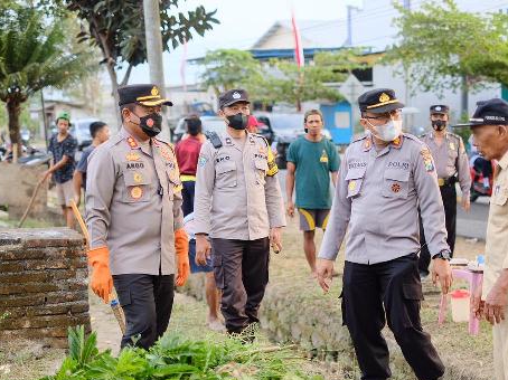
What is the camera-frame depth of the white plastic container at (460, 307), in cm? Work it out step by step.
Opposite edges: (458, 289), (460, 322)
Real size across the line of sight: about 29.7 cm
Size in the image = sqrt((460 - 458)^2 + (322 - 289)^2) = 33 px
Focal length: about 880 px
Distance = focal length * real size / size in the image = 880 * 29.7 / 33 = 792.0 cm
